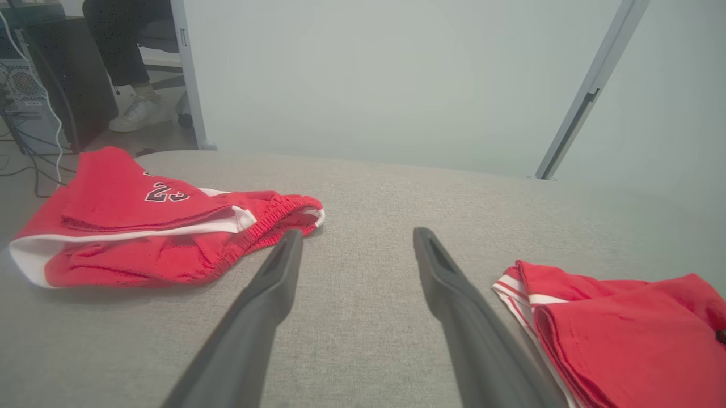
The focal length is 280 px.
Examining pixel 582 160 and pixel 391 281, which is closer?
pixel 391 281

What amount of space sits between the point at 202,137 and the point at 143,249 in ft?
2.171

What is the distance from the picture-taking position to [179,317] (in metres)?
0.210

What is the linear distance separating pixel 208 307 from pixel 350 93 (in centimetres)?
62.5

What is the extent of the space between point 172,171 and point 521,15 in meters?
0.776

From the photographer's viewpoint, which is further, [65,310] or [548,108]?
[548,108]

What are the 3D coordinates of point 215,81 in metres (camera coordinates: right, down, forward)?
(-0.366, -0.337, 0.677)

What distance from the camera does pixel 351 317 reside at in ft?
0.748

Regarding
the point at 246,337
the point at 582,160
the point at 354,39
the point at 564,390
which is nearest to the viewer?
the point at 246,337

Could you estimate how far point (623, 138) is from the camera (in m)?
0.797

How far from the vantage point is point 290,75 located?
2.204 feet

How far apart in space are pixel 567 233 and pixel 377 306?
287 millimetres

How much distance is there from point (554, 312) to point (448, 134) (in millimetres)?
641

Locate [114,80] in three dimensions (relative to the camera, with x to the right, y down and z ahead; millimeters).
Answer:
(-1217, -671, 1293)

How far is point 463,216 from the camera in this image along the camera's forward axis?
36.1cm

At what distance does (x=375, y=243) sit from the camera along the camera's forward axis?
11.71 inches

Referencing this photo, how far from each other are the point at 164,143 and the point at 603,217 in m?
1.689

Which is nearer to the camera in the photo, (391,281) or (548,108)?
(391,281)

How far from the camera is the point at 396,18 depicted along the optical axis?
1.998 feet

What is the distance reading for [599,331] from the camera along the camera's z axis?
219mm

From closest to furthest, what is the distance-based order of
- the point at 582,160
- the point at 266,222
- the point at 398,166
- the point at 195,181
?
the point at 266,222, the point at 195,181, the point at 398,166, the point at 582,160

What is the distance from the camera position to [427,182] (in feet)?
1.438

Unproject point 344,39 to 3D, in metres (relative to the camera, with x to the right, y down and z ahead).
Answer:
(-0.045, -0.410, 0.630)
